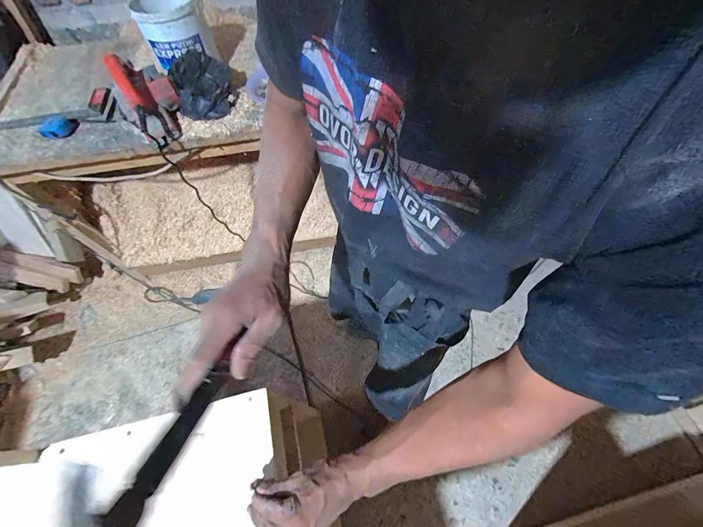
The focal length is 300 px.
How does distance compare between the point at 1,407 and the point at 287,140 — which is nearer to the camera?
the point at 287,140

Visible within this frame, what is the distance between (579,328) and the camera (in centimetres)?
20.3

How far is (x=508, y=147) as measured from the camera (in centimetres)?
16.8

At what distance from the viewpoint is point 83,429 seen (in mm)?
1143

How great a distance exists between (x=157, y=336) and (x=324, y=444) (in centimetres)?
85.3

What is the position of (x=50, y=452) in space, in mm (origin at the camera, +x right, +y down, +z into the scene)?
(-451, 283, 454)

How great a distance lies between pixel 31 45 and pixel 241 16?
72.2 cm

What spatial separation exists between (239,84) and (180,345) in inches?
41.42

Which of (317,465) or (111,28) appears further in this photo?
(111,28)

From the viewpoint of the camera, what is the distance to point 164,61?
83.9 centimetres

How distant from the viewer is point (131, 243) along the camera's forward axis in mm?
1231

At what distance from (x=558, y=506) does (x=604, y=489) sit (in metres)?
0.18

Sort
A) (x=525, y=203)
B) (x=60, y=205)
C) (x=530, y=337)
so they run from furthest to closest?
1. (x=60, y=205)
2. (x=530, y=337)
3. (x=525, y=203)

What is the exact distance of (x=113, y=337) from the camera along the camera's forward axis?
4.363 ft

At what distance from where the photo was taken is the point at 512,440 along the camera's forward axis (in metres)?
0.28

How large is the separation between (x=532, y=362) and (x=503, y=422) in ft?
0.26

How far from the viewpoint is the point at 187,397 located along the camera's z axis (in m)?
0.27

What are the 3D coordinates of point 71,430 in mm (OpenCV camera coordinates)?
(-1053, 628, 1141)

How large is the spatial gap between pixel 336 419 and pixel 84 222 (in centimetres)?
119.2

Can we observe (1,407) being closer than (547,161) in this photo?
No

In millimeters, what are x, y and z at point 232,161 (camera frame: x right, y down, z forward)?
(-484, -416, 1232)

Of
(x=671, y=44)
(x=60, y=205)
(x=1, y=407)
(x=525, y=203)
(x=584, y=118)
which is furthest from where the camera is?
(x=1, y=407)

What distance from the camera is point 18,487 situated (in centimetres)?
43.4
